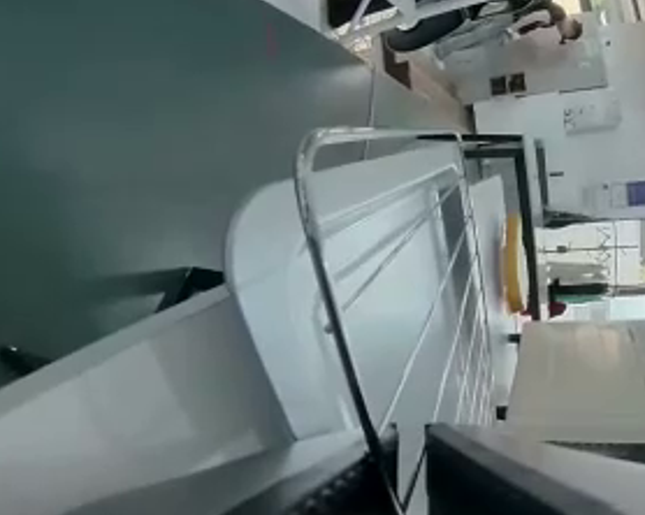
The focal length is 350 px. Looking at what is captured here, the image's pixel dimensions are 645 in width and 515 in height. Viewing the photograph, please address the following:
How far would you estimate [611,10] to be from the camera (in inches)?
105.52

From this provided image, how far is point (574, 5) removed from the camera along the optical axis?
2902 millimetres

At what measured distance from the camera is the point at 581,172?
3.29 metres

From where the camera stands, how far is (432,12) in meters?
1.22

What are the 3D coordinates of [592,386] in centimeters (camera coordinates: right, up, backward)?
(33.7, -17.2, -34.8)

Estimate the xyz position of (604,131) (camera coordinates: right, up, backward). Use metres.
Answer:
(3.138, 1.490, -3.029)

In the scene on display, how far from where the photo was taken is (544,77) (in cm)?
312.8

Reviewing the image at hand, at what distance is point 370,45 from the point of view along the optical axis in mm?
2209

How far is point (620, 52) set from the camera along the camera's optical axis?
8.893 feet

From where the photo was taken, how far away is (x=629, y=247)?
315.5 cm

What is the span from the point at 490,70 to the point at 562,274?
8.483 ft

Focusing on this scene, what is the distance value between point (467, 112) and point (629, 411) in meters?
4.17

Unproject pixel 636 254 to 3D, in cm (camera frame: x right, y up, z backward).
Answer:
(370.1, 3.2, -312.0)

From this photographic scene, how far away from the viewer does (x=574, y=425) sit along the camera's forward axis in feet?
1.02
